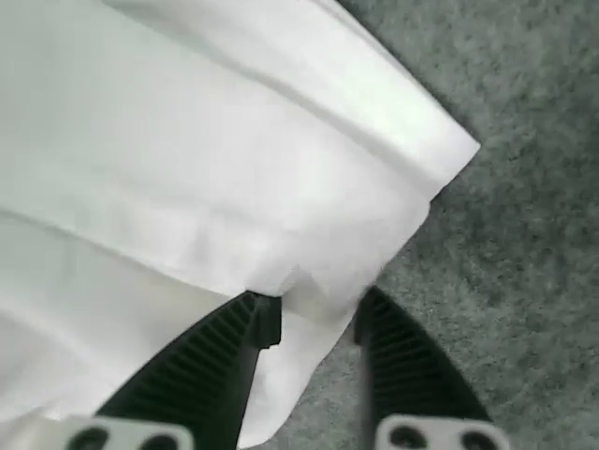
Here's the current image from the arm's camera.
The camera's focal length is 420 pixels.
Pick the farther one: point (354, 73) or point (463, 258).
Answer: Point (463, 258)
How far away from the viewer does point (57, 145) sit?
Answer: 128 millimeters
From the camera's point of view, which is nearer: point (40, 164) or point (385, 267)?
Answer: Point (40, 164)
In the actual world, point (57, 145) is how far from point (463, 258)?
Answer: 139 millimeters
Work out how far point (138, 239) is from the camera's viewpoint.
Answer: 141 millimeters
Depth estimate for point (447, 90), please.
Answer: 124 millimeters
